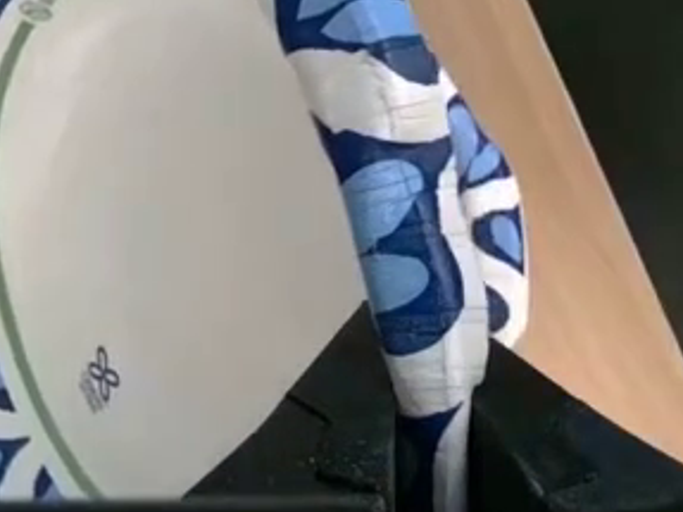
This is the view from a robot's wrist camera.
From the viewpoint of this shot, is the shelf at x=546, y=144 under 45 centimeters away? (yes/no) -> yes
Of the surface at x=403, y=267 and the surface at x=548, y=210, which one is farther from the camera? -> That's the surface at x=548, y=210.
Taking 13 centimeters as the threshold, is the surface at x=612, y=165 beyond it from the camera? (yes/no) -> yes
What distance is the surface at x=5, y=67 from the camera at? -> Maybe 15.7 centimeters.
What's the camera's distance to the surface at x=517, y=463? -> Roughly 6.4 centimeters from the viewpoint.
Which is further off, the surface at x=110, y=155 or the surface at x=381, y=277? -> The surface at x=110, y=155, by depth.
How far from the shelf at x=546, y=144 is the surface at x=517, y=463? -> Best guess: 15.8 centimeters.
